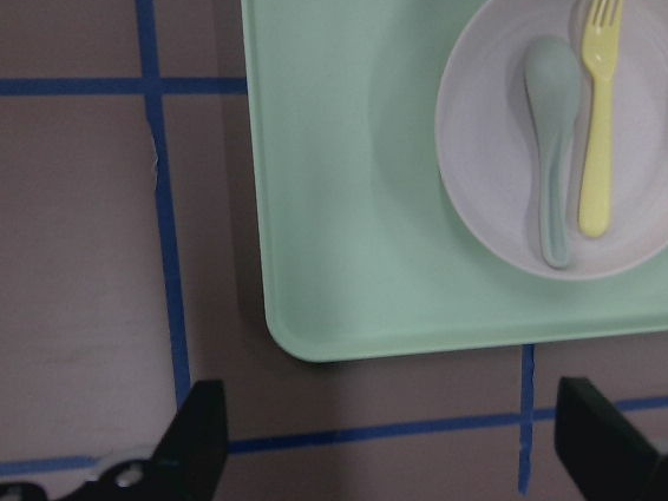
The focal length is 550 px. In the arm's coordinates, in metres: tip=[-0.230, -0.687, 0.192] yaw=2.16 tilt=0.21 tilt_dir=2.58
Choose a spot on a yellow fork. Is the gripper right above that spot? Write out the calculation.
Yellow fork: pixel (601, 40)
Spot straight below the gripper: (313, 286)
Gap right in the image: about 0.185 m
Gap up in the image: about 0.155 m
Image right, in the arm's axes = (cos(yaw), sin(yaw)) = (cos(2.16), sin(2.16)) = (-0.556, 0.831)
Image up, in the arm's axes = (-sin(yaw), cos(yaw)) = (-0.831, -0.556)
Move = gap right * image right + gap up * image up = 0.185 * (-0.556, 0.831) + 0.155 * (-0.831, -0.556) = (-0.232, 0.068) m
Goal = tip + move = (-0.230, -0.687) + (-0.232, 0.068) = (-0.462, -0.619) m
Distance to move = sqrt((-0.232)^2 + 0.068^2) = 0.242 m
Lined up (within 0.02 m)? 0.242 >= 0.02, so no
